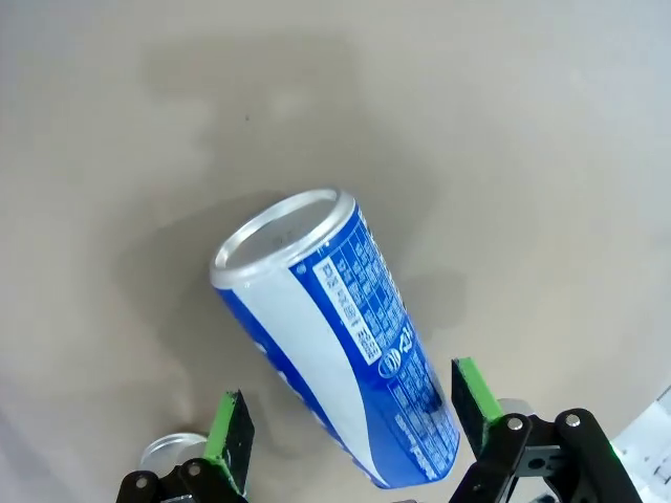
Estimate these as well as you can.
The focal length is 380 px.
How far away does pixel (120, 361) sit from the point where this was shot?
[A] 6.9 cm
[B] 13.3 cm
B
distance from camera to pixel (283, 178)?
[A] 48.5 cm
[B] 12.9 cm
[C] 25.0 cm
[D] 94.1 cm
B
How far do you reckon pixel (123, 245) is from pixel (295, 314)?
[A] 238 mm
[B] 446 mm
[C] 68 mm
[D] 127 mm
C
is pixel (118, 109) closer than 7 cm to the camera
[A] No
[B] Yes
A
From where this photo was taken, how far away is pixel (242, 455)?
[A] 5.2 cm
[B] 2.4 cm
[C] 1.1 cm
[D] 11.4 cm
D
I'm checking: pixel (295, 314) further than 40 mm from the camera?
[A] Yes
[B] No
A
